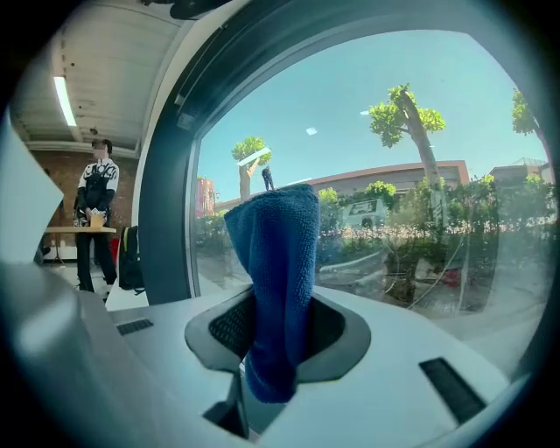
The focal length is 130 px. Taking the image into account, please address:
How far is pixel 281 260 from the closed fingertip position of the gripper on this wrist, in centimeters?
4.4

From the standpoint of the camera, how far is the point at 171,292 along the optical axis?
26.1cm

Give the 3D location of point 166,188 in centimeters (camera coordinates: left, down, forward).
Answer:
(29.3, -8.3, 27.2)

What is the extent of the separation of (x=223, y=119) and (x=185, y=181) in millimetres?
196

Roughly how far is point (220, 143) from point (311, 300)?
0.353m

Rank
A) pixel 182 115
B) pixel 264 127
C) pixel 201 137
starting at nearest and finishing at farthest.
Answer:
pixel 264 127 < pixel 182 115 < pixel 201 137

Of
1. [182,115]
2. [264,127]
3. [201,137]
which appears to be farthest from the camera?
[201,137]

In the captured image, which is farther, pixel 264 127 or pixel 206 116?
pixel 206 116

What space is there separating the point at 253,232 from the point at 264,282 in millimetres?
32

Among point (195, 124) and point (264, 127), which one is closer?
point (264, 127)

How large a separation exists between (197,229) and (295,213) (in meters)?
0.344

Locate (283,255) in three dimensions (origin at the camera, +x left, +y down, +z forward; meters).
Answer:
(-0.002, 0.021, 0.075)

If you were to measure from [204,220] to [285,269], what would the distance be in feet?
1.012

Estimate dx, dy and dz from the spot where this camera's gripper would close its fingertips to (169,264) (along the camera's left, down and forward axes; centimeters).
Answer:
(27.9, 6.1, 16.4)

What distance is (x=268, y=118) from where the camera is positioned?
199 millimetres

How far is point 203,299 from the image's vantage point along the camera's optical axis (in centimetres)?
6.4

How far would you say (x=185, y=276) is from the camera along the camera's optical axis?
30.1 centimetres

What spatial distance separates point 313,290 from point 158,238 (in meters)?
0.368

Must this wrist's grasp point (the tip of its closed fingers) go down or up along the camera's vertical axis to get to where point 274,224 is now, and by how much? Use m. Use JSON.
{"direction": "up", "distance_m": 0.051}

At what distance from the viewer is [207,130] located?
309 millimetres

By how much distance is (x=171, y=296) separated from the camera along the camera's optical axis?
262mm

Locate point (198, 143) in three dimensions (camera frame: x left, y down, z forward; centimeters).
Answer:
(25.4, -23.9, 33.3)

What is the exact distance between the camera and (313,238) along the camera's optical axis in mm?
73

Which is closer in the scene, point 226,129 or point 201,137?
point 226,129

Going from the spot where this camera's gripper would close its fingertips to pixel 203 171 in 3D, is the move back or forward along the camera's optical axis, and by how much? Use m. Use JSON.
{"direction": "forward", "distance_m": 0.213}

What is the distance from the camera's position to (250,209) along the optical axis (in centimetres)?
8.9

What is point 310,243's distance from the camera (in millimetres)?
71
